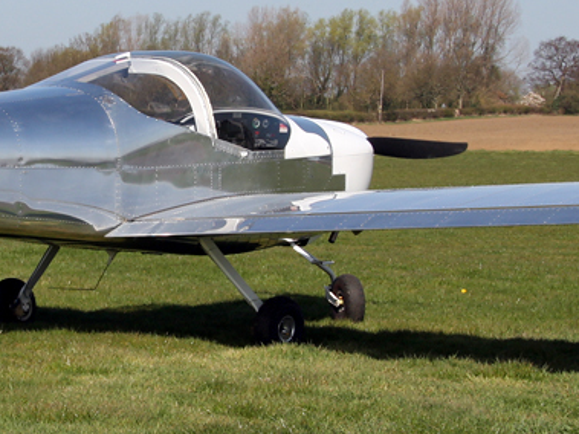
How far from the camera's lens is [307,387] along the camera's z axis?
8.58 m

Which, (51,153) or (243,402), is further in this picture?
(51,153)

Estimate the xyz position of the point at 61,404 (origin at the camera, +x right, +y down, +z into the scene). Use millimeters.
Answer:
(-1343, 1109, 7748)

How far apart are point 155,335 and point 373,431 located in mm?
4100

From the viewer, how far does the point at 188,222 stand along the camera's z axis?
1050cm

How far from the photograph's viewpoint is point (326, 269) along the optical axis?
11.3 metres

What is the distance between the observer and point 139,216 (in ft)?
34.3

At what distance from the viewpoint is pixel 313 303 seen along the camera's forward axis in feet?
44.2

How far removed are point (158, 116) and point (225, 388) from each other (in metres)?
2.99

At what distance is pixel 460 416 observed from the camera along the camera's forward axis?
7.72m

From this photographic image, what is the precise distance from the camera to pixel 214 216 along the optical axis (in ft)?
35.3

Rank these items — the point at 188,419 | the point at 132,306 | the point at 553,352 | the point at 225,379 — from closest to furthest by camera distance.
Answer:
the point at 188,419 < the point at 225,379 < the point at 553,352 < the point at 132,306

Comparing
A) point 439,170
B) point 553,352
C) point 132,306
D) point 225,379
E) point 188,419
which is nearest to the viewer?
point 188,419

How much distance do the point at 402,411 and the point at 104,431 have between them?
1808 millimetres

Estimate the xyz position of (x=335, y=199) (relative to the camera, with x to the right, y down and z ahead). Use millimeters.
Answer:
(369, -147, 11005)

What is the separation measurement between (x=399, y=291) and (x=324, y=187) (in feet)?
9.49

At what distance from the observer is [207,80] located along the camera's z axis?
11.1 metres

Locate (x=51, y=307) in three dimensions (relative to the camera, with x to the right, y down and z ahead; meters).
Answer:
(-2.27, 0.87, 12.48)

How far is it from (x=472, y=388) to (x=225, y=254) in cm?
306

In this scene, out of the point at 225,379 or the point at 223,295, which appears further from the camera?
the point at 223,295

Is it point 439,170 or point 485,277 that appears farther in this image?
point 439,170

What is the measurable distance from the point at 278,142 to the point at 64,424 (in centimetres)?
489

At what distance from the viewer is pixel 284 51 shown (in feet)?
152
